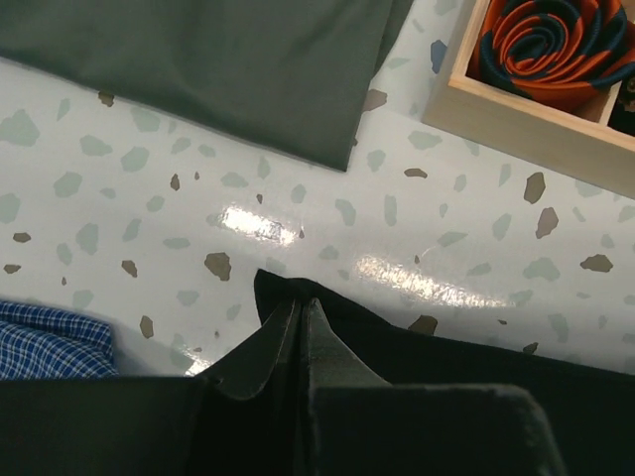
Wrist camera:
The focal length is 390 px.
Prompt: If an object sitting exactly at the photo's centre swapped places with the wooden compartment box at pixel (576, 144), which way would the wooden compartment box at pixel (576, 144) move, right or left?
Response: Left

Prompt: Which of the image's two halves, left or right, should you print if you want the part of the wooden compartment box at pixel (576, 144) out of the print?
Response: Left

